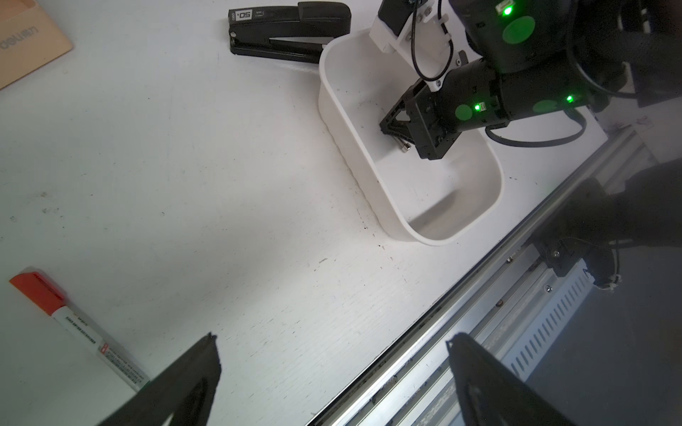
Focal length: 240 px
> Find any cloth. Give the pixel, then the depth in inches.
I can't see the cloth here.
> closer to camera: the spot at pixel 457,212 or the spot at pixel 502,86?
The spot at pixel 502,86
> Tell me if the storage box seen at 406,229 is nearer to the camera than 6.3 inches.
Nope
